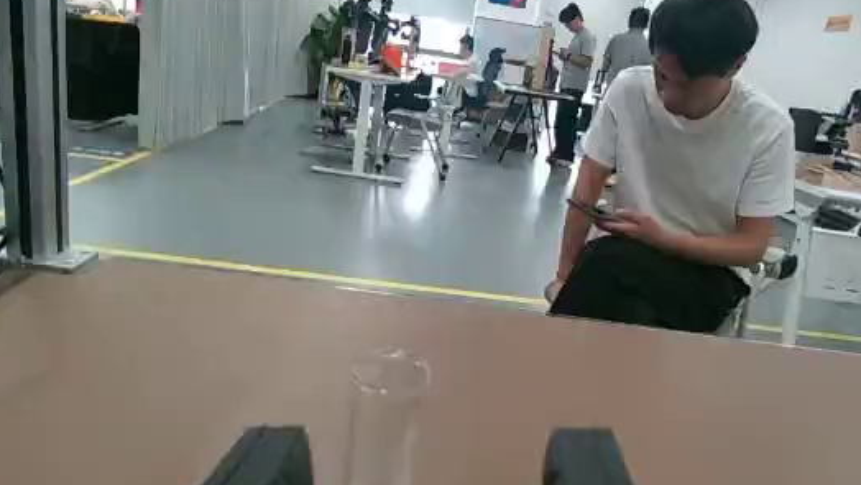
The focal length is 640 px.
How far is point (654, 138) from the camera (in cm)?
142.7
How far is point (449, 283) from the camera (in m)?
2.847
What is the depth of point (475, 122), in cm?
676.2
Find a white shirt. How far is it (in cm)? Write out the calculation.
Pixel: (702, 173)
Edges: (586, 138), (794, 169)
Size in the image = √((794 - 586)² + (169 - 138)²) = 210 px
Real size ≈ 46.4 cm
Distance from the camera = focal length · real size / size in the image = 640 · 46.4 / 210 = 141.4 cm
